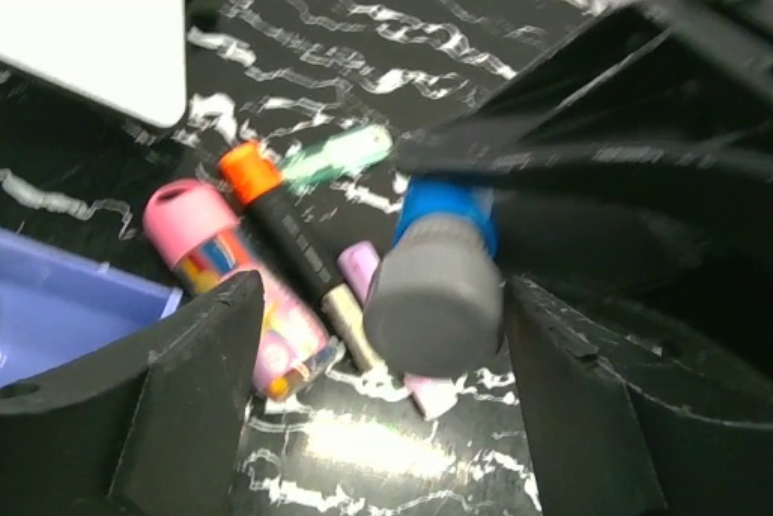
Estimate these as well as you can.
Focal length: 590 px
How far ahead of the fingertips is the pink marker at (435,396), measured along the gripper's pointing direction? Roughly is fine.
0.07 metres
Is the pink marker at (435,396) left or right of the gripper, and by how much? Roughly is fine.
right 0.03 metres
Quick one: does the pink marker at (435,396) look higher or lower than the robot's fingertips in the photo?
lower
